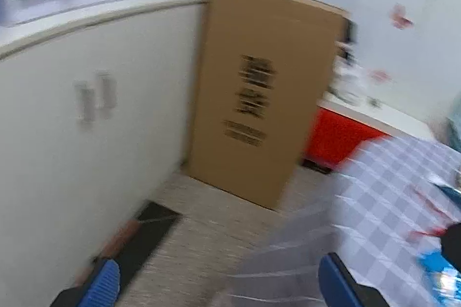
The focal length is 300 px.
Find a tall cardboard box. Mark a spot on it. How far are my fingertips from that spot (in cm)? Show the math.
Where the fingertips would meet: pixel (216, 257), depth ≈ 13.1 cm
Tall cardboard box: pixel (270, 42), depth ≈ 85.5 cm
Forward = object depth - fingertip depth = 85.5 - 13.1 = 72.4 cm
Right of the fingertips ≈ 16.5 cm
Down from the fingertips ≈ -46.2 cm
Distance = sqrt(forward^2 + right^2 + down^2) = sqrt(72.4^2 + 16.5^2 + (-46.2)^2) = 87.5 cm
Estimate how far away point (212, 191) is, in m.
1.276
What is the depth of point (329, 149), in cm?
136.8
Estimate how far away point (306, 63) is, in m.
0.854
